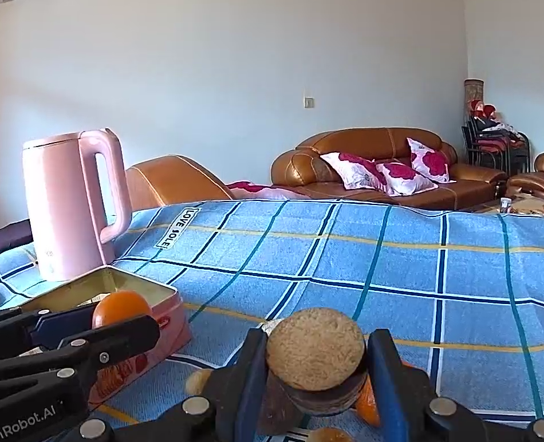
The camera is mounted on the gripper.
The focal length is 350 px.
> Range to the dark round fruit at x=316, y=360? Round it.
0.1 m
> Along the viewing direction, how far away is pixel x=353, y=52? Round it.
3.0 m
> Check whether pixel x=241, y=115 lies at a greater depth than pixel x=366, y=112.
No
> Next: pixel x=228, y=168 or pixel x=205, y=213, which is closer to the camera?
Pixel x=205, y=213
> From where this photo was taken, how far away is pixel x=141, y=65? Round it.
2.2 m
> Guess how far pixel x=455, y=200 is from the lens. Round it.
2.5 m
